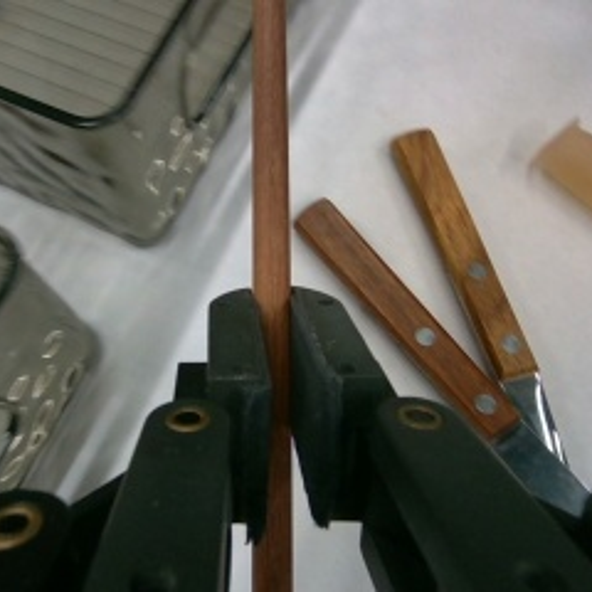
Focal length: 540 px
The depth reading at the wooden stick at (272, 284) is four inches.
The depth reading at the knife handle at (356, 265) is seven inches.
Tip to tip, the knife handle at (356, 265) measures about four inches.
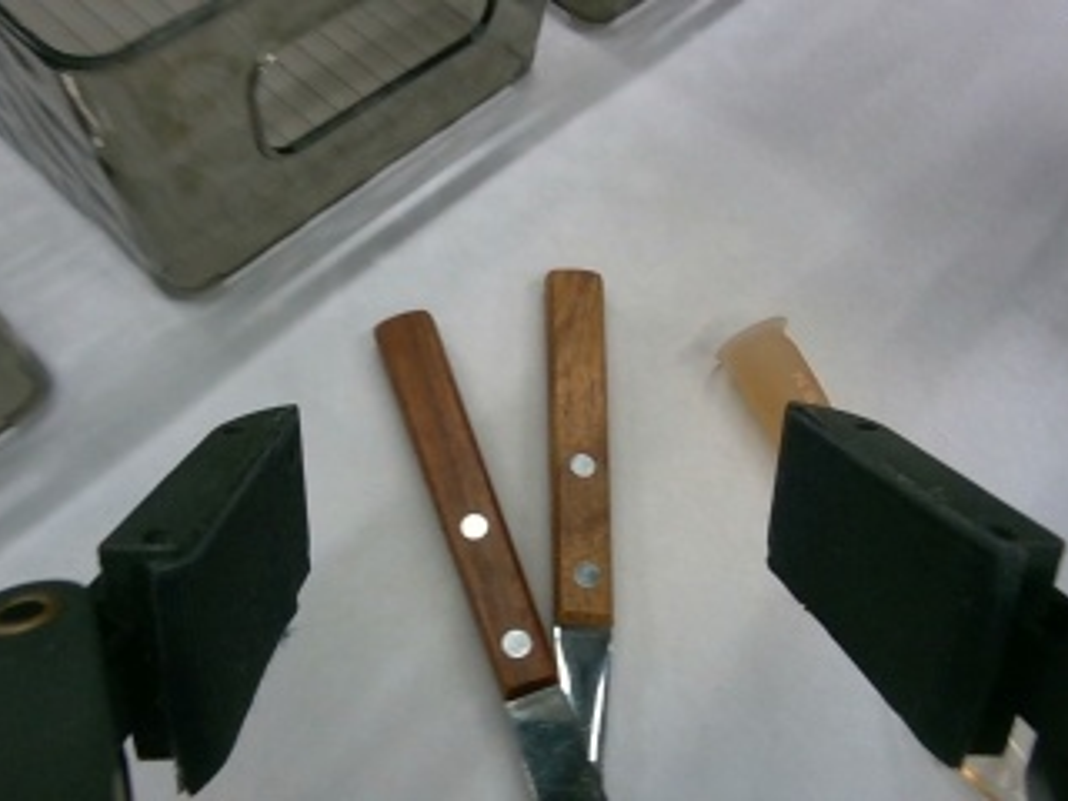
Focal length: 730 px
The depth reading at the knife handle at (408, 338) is seven inches.
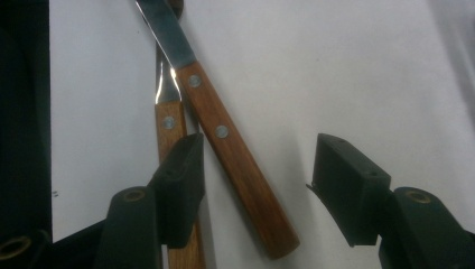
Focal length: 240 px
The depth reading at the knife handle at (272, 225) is four inches.
